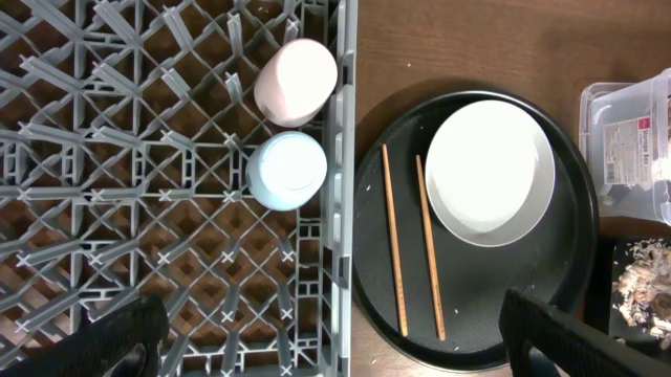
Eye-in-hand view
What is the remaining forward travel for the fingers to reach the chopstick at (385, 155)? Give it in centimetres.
32.3 cm.
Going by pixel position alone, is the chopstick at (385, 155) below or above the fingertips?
Above.
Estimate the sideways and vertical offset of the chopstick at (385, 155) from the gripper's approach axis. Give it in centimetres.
Right by 6.0 cm, down by 7.5 cm.
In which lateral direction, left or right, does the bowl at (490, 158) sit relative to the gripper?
Right.
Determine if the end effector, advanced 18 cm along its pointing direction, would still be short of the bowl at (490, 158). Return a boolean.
True
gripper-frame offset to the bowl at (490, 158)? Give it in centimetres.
Right by 20.4 cm, down by 9.0 cm, forward by 35.2 cm.
